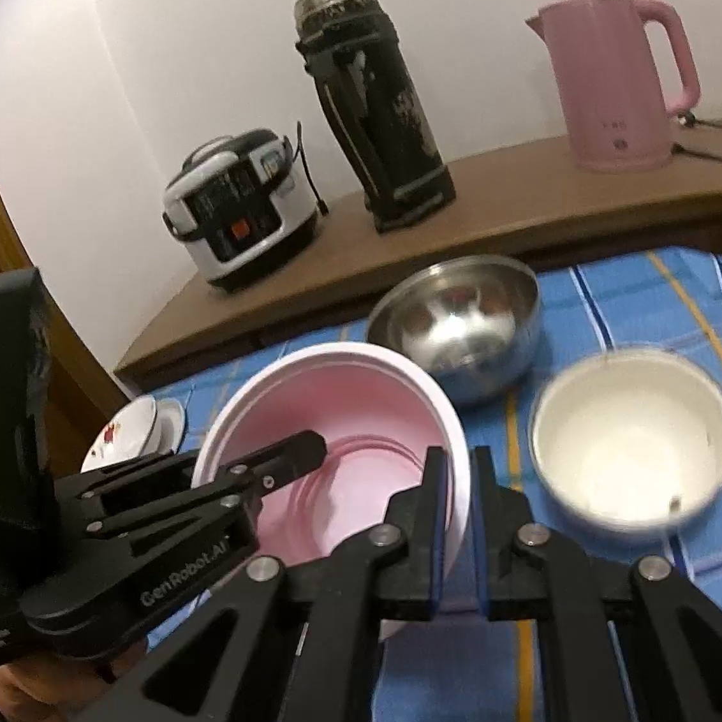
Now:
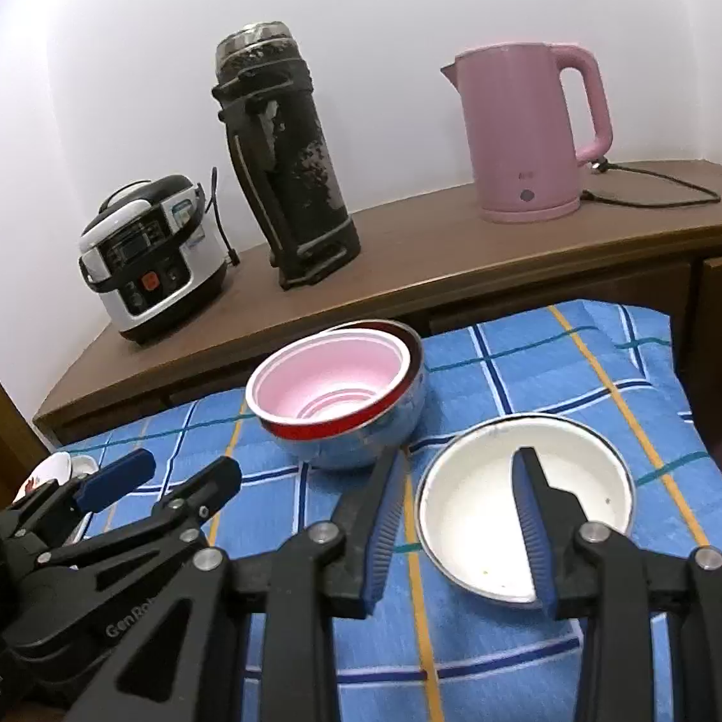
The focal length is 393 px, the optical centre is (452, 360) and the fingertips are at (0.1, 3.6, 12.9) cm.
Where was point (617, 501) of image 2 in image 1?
[719, 442]
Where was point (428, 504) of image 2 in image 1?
[541, 435]
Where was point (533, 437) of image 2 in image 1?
[642, 372]
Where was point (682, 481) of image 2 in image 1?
out of view
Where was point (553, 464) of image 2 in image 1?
[661, 400]
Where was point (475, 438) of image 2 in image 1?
[585, 373]
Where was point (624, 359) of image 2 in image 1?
[720, 308]
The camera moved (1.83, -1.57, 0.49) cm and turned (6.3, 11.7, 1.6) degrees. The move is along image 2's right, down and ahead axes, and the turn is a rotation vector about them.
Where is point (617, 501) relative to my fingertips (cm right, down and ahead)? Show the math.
In image 1: (719, 442)
Lens distortion: too large to triangulate
Estimated depth ~ 17.7 cm
Right of the camera ~ 8.3 cm
Down from the camera ~ 7.1 cm
From the fingertips = (right, down, depth) - fingertips = (8.3, 7.1, 17.7) - (0.1, 3.6, 12.9) = (8.2, 3.5, 4.8) cm
Between the fingers? no
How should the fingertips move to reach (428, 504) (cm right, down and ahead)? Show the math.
In image 1: (541, 435)
Lens distortion: too large to triangulate
Estimated depth ~ 18.5 cm
Right of the camera ~ -1.2 cm
Down from the camera ~ 7.1 cm
From the fingertips = (right, down, depth) - fingertips = (-1.2, 7.1, 18.5) - (0.1, 3.6, 12.9) = (-1.3, 3.5, 5.6) cm
Between the fingers? no
